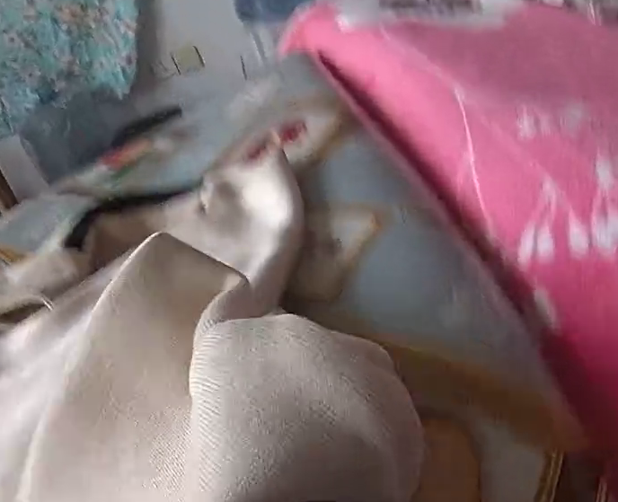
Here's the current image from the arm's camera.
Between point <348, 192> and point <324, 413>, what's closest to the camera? point <324, 413>
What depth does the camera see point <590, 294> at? approx. 21.4 centimetres
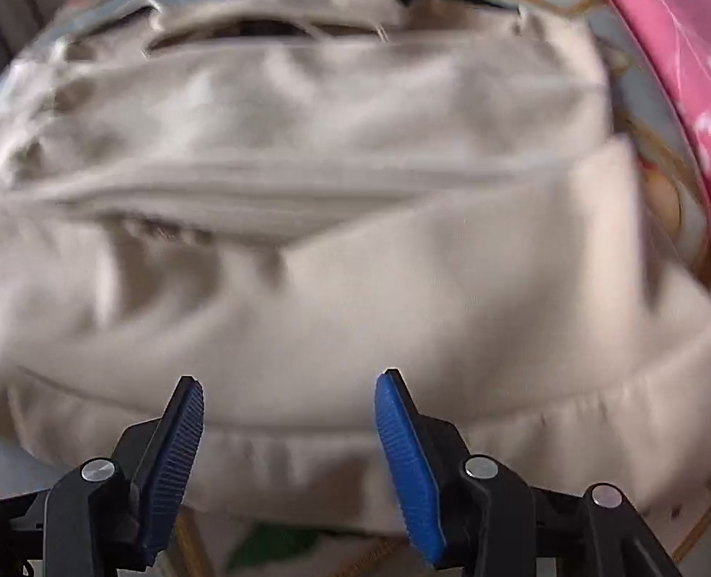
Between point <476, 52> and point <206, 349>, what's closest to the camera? point <206, 349>
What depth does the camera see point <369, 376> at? approx. 15.4 centimetres
